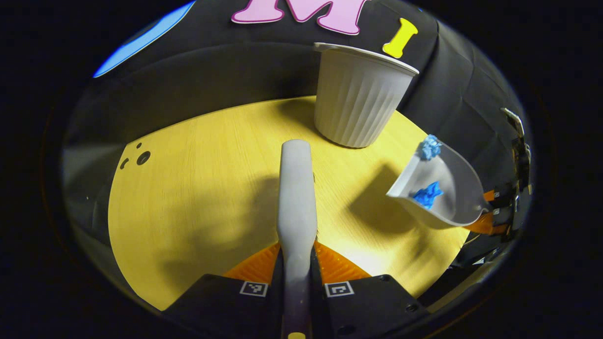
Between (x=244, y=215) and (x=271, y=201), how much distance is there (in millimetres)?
48

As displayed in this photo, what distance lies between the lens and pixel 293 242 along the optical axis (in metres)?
0.107

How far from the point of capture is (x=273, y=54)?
0.893 ft

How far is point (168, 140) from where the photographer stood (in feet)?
0.928

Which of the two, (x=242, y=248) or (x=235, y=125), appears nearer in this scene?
(x=242, y=248)

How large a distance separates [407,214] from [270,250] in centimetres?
25.9

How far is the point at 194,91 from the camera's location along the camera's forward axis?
26.7 centimetres

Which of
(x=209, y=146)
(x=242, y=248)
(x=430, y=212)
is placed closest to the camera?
(x=430, y=212)

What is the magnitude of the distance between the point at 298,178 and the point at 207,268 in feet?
0.648

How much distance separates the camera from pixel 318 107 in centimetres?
30.2

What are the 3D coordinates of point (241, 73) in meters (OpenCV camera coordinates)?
(-0.139, -0.258, 0.289)

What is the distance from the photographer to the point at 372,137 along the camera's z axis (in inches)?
11.87

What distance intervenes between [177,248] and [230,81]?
0.403m

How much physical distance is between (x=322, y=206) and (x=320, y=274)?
0.157m

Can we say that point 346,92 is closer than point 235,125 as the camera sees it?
Yes

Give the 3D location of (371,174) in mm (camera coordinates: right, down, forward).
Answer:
(136, 10, 288)

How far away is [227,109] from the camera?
369 mm

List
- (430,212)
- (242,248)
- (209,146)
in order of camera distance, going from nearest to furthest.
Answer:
(430,212) → (242,248) → (209,146)

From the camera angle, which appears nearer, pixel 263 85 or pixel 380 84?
pixel 380 84

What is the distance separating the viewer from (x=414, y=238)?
21.0 centimetres

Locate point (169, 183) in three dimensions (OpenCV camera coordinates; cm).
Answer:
(-24.9, 2.8, 22.0)

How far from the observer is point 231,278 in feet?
0.216

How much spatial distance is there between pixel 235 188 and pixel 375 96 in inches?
11.13
